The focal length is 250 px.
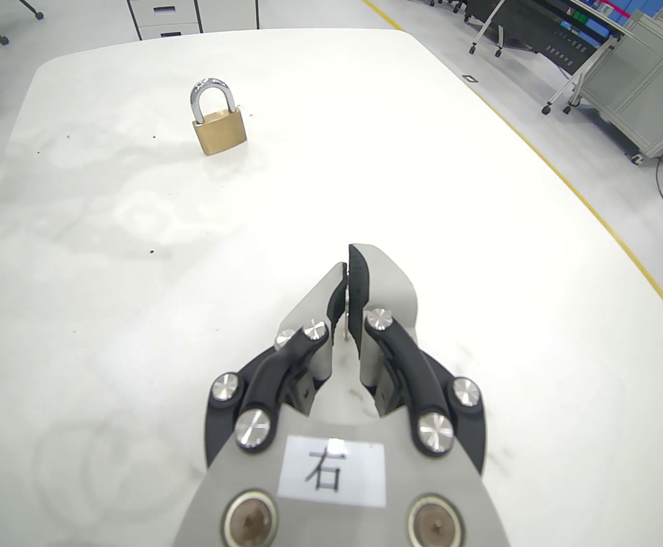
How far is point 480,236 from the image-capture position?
224mm

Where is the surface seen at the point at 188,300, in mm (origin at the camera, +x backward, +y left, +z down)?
(-173, 99, 32)

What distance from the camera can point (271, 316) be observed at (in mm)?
171

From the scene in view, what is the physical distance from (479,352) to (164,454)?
0.688ft

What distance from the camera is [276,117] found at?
28.2cm

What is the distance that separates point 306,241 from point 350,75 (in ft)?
0.926

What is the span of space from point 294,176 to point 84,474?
0.844ft

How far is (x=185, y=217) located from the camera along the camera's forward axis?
20.7 cm

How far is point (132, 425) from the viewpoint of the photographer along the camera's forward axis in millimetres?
133

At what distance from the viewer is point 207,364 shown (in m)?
0.153

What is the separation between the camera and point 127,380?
14.4cm

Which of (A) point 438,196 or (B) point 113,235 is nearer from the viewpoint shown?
(B) point 113,235

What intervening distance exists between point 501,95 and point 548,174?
2.354 metres

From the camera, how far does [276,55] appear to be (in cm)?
35.4

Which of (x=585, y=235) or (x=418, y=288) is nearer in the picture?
(x=418, y=288)

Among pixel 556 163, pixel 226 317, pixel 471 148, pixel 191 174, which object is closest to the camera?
pixel 226 317

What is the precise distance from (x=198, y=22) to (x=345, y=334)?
2.010 m

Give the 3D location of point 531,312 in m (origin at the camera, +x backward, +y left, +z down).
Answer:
(-0.191, -0.164, 0.046)

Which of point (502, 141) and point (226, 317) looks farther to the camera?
point (502, 141)

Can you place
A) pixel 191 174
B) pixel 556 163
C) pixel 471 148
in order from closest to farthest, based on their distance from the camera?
pixel 191 174 → pixel 471 148 → pixel 556 163

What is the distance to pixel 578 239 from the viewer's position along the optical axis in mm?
238

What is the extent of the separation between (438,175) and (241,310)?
0.767 ft

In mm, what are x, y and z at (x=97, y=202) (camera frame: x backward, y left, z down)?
(-207, 204, -46)
